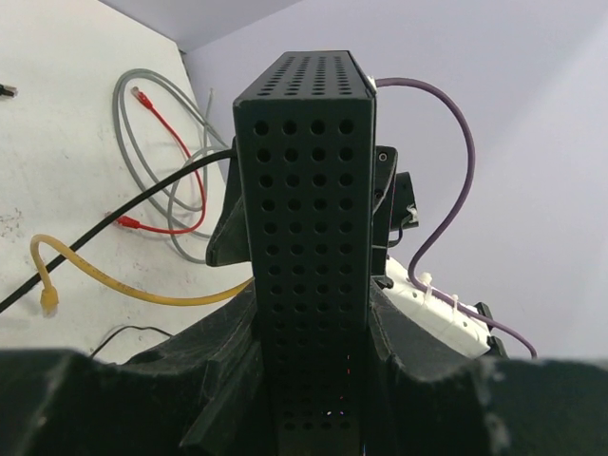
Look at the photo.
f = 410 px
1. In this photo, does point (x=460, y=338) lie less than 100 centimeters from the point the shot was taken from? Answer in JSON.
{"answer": true}
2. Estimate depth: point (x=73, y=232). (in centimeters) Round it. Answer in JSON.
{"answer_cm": 51}
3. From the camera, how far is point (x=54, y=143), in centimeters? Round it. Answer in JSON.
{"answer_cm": 52}
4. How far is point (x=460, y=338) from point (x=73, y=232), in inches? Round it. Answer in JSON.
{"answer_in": 19}
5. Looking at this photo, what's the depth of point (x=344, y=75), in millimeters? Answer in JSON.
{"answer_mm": 91}
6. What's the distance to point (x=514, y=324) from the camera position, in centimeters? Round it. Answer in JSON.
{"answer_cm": 91}
